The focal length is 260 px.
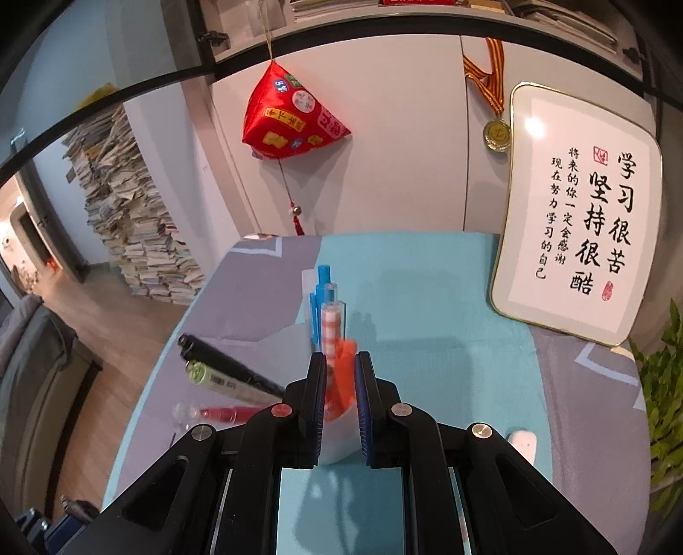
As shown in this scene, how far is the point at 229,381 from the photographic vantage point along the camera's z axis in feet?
0.39

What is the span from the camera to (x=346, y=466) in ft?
0.57

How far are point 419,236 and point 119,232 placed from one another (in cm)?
134.6

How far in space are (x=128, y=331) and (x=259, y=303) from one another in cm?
137.6

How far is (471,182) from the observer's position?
0.46 m

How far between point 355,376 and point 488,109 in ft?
1.67

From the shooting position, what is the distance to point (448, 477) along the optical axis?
4.8 centimetres

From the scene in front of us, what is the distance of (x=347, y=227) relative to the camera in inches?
24.51

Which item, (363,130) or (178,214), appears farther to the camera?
(178,214)

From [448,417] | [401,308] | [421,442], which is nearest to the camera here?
[421,442]

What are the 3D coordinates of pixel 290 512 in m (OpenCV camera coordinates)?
(-0.038, 0.172, 0.149)

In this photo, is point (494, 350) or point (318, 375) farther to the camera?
point (494, 350)

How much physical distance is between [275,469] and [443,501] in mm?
42

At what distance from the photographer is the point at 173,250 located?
89.2 centimetres

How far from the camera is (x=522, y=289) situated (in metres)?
0.22

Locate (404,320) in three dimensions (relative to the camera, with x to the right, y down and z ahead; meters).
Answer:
(0.066, 0.030, 0.261)

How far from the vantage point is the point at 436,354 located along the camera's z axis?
0.746 feet

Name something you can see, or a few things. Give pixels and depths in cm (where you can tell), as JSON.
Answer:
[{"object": "black marker", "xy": [226, 363], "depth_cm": 12.4}, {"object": "cup", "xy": [337, 439]}, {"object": "checked pen", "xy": [331, 324], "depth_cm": 12.7}, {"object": "green plant", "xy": [666, 384]}, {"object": "blue pen", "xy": [320, 286], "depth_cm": 13.3}, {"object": "orange pen", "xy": [343, 376], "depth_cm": 12.4}]
